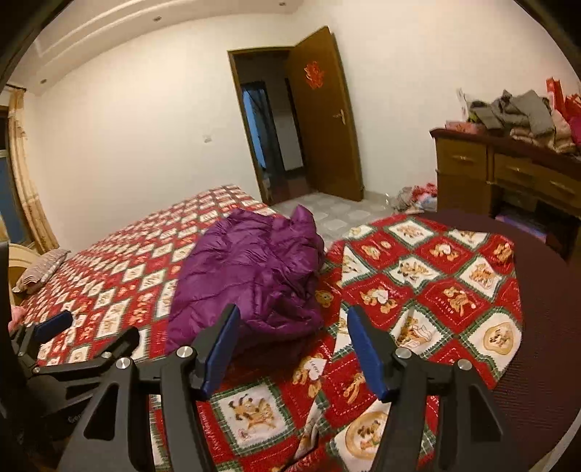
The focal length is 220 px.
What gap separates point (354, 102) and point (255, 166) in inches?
51.66

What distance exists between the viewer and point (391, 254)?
15.50 inches

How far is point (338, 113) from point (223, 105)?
1.240 metres

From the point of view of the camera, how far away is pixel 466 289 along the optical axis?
0.263 m

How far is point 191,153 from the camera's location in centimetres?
203.8

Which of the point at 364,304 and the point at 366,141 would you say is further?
the point at 366,141

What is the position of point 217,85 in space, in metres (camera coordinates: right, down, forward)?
(-0.837, -1.796, 1.857)

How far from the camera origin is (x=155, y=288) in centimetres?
48.0

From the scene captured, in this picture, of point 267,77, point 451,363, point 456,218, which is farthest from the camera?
point 267,77

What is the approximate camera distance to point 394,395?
0.205ft

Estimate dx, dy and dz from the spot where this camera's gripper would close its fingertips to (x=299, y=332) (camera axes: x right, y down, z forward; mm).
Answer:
(5, 57, 113)

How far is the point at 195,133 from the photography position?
1.976 metres

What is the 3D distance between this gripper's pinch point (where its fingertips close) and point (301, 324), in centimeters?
12.7

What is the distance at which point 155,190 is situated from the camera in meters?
1.984

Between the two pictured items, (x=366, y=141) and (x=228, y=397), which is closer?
(x=228, y=397)

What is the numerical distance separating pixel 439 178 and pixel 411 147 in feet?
2.596

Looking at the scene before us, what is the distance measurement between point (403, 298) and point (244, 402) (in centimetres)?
26.3

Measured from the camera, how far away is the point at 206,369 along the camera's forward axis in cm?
7.4

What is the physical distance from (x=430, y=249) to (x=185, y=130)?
2.436 metres

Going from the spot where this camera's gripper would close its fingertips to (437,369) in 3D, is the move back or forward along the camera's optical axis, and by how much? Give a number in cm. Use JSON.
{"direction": "back", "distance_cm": 6.2}

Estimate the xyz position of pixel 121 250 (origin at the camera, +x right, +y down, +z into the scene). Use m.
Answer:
(-0.807, 0.005, 0.813)

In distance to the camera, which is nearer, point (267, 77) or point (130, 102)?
point (130, 102)

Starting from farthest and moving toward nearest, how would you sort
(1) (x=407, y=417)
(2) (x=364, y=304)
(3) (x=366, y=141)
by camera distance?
(3) (x=366, y=141) > (2) (x=364, y=304) > (1) (x=407, y=417)

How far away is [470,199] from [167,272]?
121.7cm

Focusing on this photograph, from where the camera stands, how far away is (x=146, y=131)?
5.613 feet

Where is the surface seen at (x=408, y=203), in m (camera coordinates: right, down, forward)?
(0.891, -0.362, 1.555)

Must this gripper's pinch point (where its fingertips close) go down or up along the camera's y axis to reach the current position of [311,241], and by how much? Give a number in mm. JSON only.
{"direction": "up", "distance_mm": 49}
